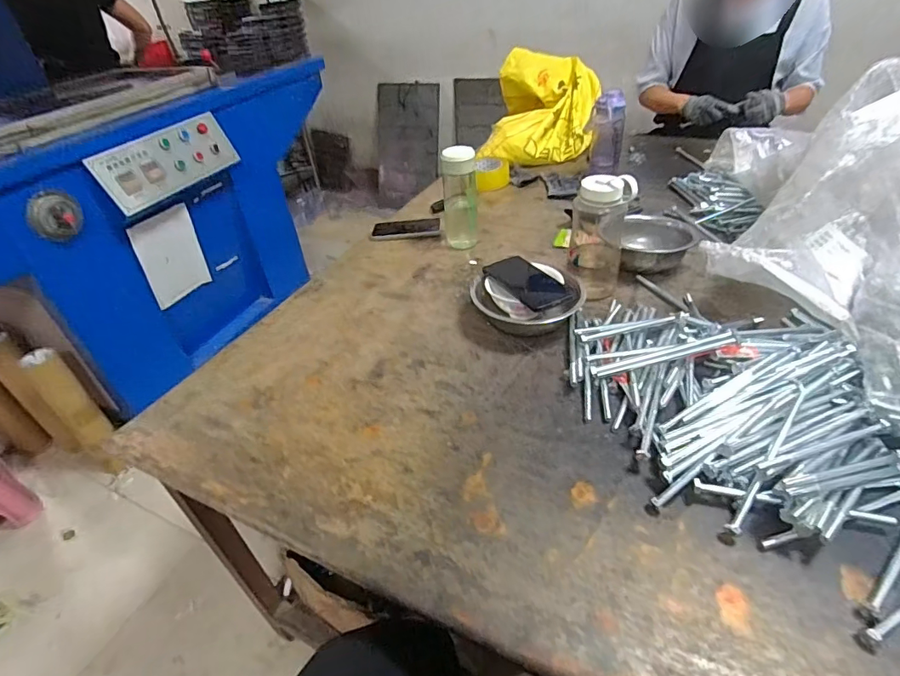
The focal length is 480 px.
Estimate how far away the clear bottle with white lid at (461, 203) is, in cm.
100.5
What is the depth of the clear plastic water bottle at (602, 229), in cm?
83.1
